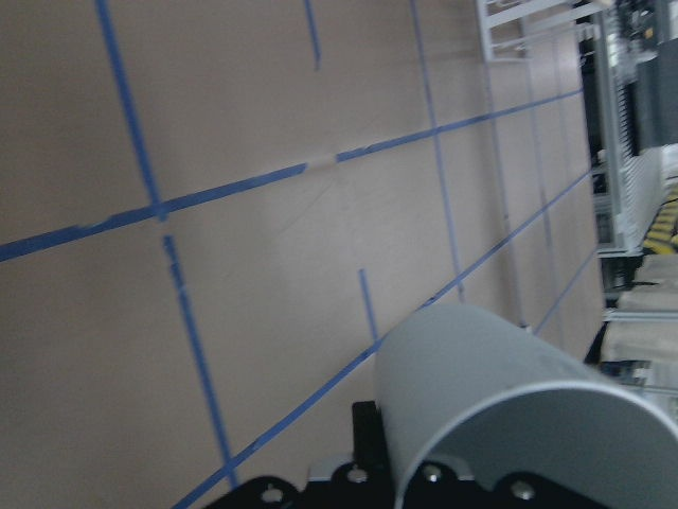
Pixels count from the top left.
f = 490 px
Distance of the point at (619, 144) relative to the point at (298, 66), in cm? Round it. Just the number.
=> 180
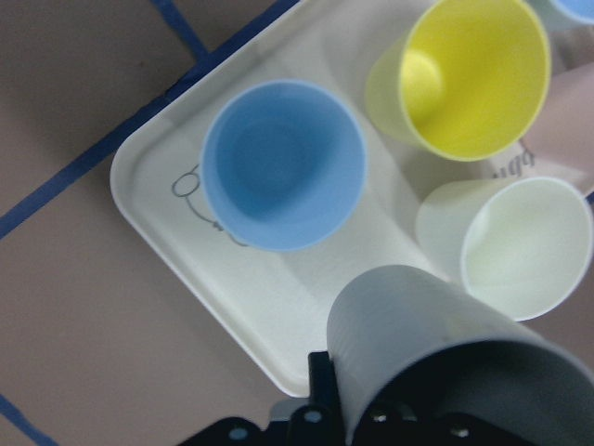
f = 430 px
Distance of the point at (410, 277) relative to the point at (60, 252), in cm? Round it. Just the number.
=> 22
